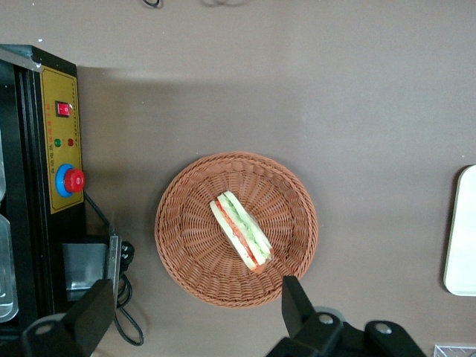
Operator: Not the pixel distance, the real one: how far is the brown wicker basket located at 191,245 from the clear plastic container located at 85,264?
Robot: Best guess: 7.8 inches.
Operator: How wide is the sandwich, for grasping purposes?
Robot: It's about 2.2 inches across.
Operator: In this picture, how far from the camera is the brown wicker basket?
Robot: It's about 22.2 inches away.
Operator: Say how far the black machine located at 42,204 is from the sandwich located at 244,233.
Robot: About 12.5 inches, straight-line.
